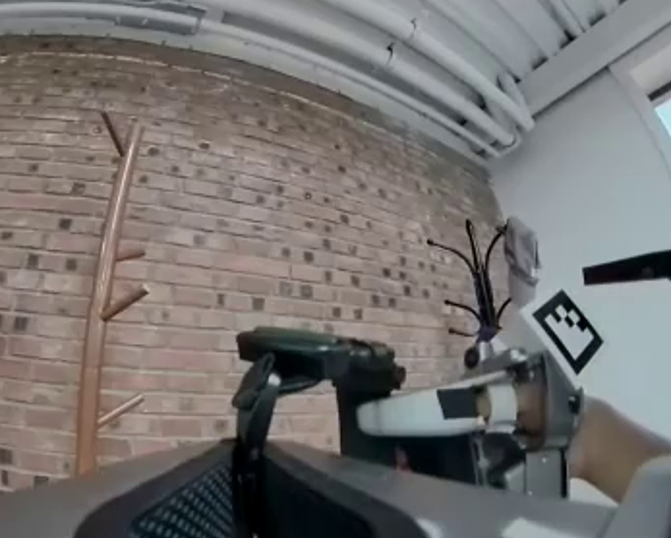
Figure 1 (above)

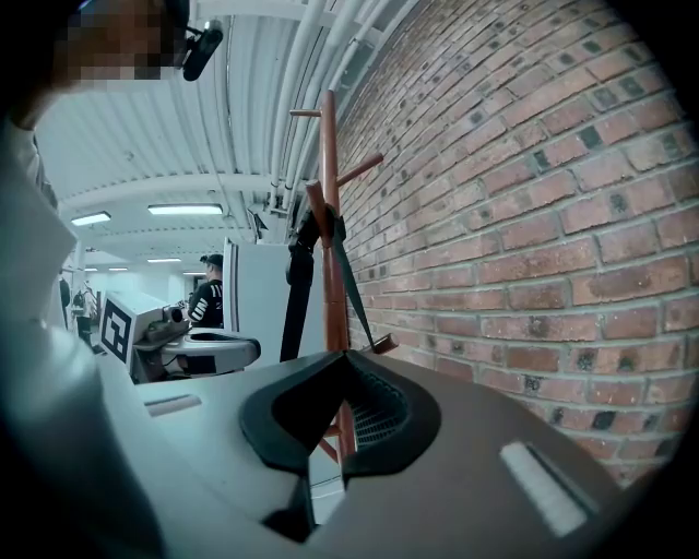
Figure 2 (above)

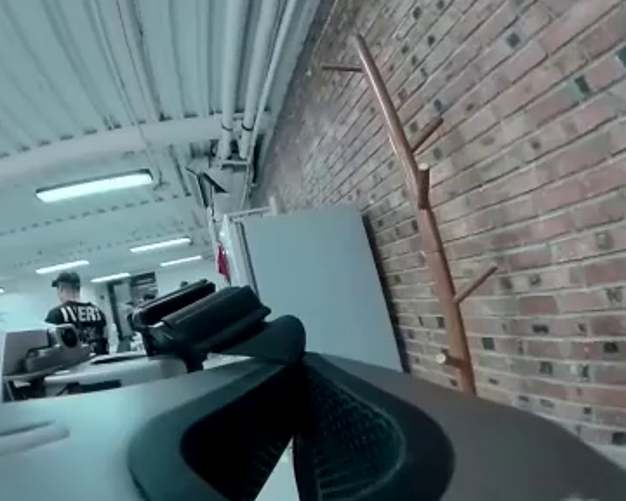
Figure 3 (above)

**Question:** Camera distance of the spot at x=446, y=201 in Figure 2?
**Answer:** The spot at x=446, y=201 in Figure 2 sits about 35.5cm away.

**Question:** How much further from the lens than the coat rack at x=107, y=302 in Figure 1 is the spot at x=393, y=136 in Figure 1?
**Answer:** Depth difference is 113.1cm.

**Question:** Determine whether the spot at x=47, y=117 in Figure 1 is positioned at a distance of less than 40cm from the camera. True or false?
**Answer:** false

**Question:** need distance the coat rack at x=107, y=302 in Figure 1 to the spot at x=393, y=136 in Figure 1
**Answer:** About 148.9cm, straight-line.

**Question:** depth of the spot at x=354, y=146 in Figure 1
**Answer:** Estimated at 128.4cm.

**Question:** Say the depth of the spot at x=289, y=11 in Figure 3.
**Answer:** I'd estimate 98.1cm.

